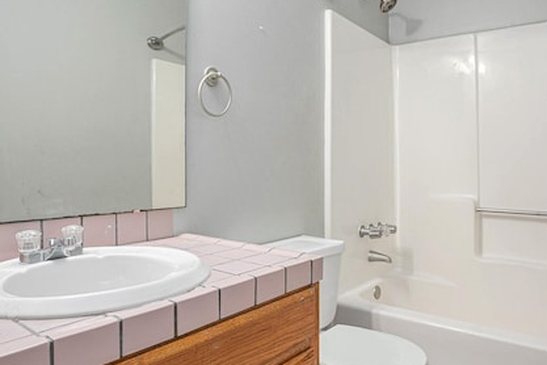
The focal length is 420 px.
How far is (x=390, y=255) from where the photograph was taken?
2542mm

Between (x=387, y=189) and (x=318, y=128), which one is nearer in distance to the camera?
(x=318, y=128)

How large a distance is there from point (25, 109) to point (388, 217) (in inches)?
80.1

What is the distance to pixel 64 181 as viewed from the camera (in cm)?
107

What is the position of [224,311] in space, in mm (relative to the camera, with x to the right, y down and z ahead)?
(-84, 228, 749)

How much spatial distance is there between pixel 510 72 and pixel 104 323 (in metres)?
2.35

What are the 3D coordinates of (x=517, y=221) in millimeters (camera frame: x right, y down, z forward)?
(1325, 209, 2198)

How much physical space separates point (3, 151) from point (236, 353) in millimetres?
690

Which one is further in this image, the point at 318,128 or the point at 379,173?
the point at 379,173

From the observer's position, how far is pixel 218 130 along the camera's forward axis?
146cm

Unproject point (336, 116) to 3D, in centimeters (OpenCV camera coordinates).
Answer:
(31, -33, 203)

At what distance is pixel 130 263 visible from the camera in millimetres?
1013

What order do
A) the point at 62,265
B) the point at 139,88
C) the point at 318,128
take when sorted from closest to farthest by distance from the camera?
1. the point at 62,265
2. the point at 139,88
3. the point at 318,128

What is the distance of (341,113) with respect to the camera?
2080 millimetres

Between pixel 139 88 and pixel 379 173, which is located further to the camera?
pixel 379 173

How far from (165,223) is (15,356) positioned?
0.80m

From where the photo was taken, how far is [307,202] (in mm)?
1910

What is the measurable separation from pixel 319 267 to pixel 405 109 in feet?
6.07

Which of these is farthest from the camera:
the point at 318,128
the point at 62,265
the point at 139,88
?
the point at 318,128

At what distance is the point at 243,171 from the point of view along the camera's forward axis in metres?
1.57

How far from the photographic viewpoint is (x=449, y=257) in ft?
7.78

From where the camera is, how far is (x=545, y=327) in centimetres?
208

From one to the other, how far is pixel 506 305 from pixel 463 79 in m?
1.27
